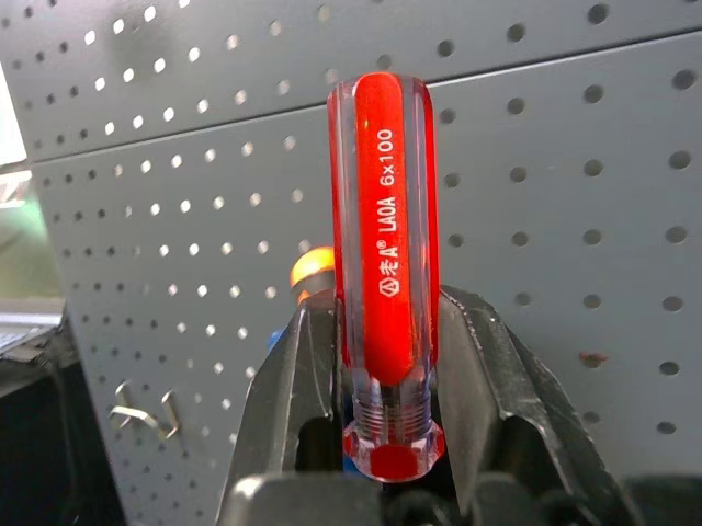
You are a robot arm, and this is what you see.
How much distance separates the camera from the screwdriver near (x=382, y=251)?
About 81 millimetres from the camera.

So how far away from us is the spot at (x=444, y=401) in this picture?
About 86 millimetres.

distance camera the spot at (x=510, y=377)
67 millimetres.

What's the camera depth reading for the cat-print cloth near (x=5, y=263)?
I'd need a view that shows the cat-print cloth, and this one doesn't.

